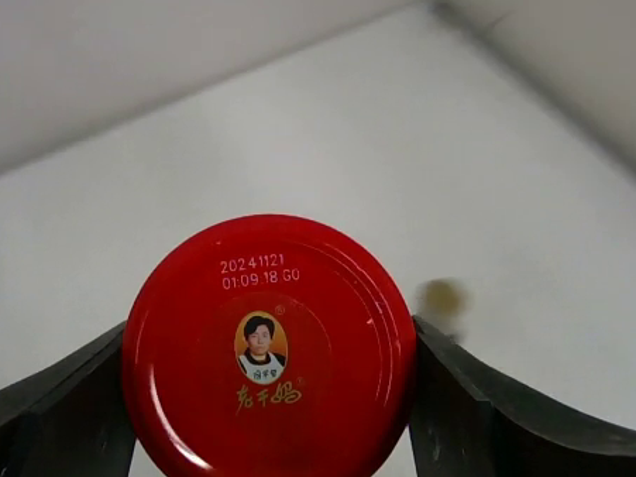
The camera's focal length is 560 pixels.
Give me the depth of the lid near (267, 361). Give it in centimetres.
11.8 centimetres.
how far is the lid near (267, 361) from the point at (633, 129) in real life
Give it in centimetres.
57.0 centimetres.
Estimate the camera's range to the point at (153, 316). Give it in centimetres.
11.9 centimetres.
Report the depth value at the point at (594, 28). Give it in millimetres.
561 millimetres.
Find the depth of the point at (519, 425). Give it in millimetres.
76 millimetres.
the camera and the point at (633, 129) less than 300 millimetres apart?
No.
